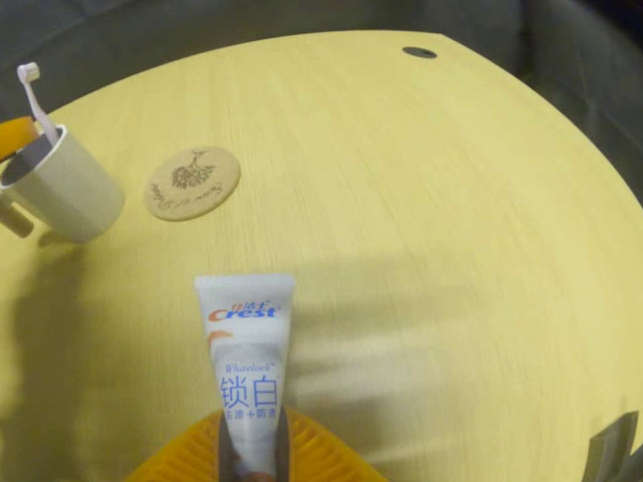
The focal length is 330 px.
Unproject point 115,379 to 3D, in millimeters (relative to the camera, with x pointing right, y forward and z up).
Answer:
(-135, 169, -100)

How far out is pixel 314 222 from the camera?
0.770ft

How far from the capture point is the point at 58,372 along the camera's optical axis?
0.17 metres

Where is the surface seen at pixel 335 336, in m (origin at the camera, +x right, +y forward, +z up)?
(0.009, 0.186, -0.062)

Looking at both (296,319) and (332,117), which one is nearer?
(296,319)

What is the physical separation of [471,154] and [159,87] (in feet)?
1.36

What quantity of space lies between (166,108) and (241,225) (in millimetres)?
251

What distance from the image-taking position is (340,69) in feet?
1.24

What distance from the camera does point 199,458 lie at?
0.276 ft

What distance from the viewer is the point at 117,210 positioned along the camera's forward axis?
0.25 meters

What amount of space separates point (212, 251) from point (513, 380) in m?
0.23

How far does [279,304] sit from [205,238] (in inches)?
4.72

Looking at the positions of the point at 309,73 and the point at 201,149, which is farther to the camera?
the point at 309,73

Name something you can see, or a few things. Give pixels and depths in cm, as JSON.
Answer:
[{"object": "toothpaste", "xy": [250, 357], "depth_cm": 12.3}]

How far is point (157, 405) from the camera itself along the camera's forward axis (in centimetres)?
16.0

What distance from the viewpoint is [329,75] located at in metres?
0.37

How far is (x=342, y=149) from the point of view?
281 millimetres

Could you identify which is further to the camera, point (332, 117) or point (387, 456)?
point (332, 117)
